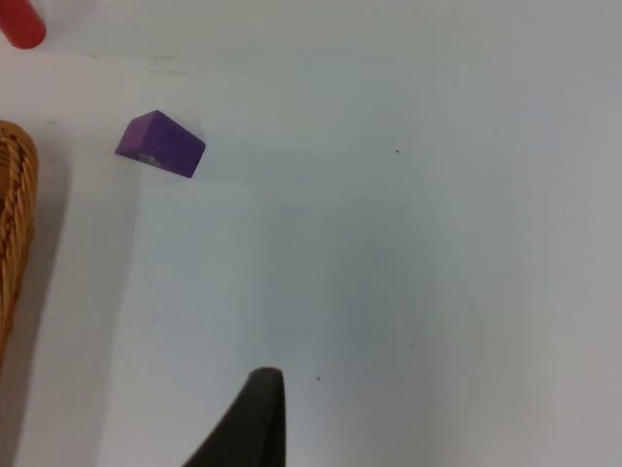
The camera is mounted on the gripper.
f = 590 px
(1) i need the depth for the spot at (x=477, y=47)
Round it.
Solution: 45 cm.
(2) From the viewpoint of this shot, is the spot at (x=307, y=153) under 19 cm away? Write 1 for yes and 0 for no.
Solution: 0
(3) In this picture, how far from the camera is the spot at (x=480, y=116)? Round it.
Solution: 43 cm.
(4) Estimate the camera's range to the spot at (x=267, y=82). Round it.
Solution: 44 cm.
